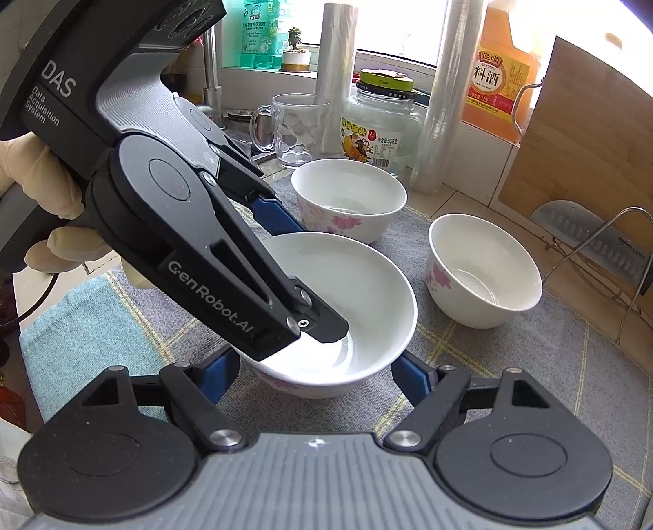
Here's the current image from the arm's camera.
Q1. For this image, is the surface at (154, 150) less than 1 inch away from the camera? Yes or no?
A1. No

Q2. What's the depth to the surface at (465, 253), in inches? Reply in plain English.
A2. The surface at (465, 253) appears at a camera distance of 10.5 inches.

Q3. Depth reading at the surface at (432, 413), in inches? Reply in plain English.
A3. The range from the camera to the surface at (432, 413) is 2.6 inches.

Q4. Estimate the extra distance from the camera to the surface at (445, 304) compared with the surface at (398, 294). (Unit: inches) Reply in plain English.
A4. From the camera, the surface at (445, 304) is more distant than the surface at (398, 294) by 2.7 inches.

